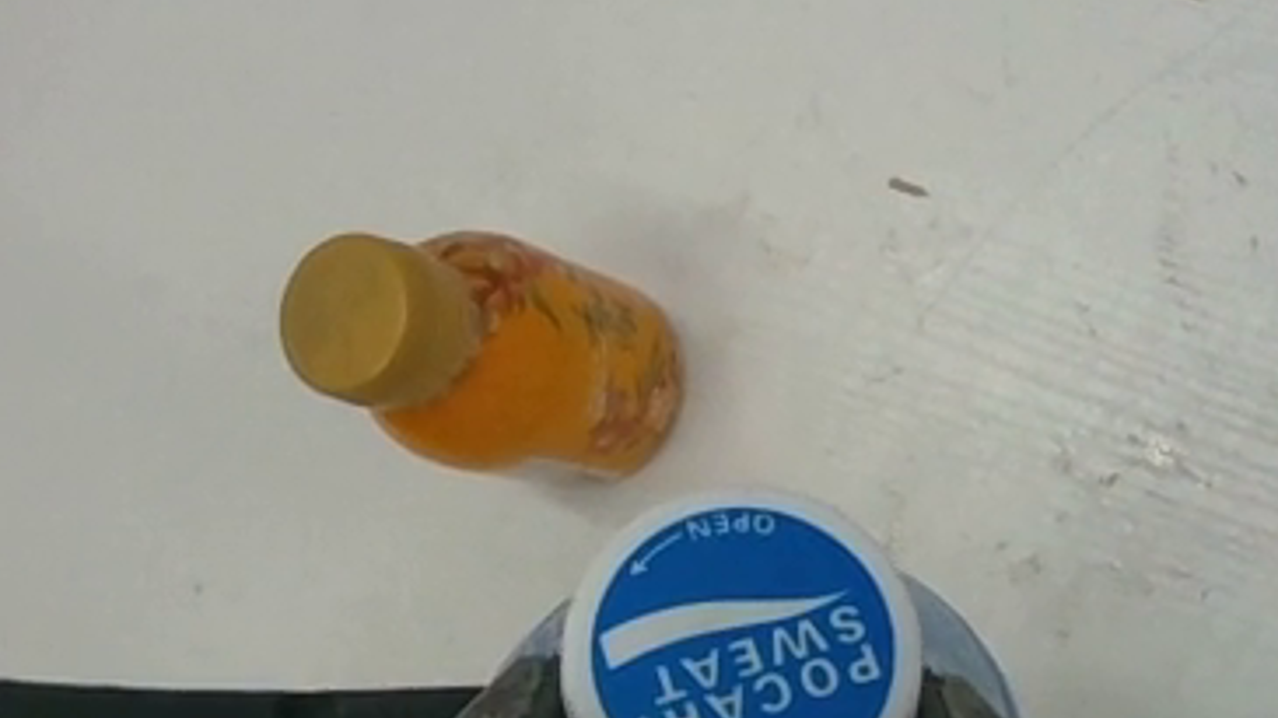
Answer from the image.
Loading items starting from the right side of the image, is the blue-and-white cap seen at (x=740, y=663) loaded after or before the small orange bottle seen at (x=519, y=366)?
before
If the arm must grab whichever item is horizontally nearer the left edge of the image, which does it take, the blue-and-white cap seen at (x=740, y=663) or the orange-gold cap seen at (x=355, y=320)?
the orange-gold cap
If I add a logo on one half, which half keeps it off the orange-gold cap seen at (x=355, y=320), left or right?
right
